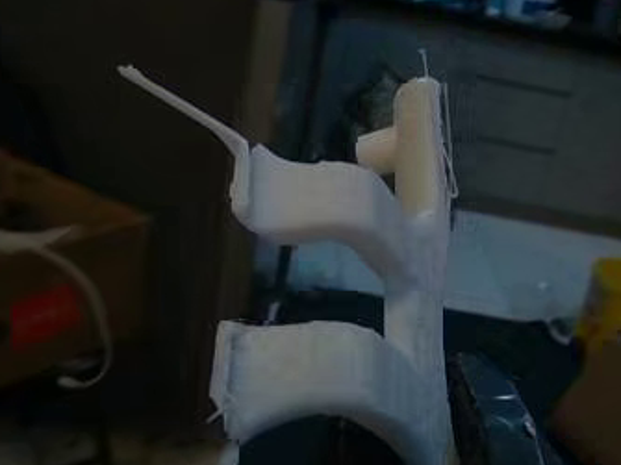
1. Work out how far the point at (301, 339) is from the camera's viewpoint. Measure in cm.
7.3 cm
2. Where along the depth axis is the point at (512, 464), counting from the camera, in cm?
7.1 cm
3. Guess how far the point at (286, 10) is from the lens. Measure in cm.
106.6 cm
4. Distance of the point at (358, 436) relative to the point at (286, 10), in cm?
104.3 cm
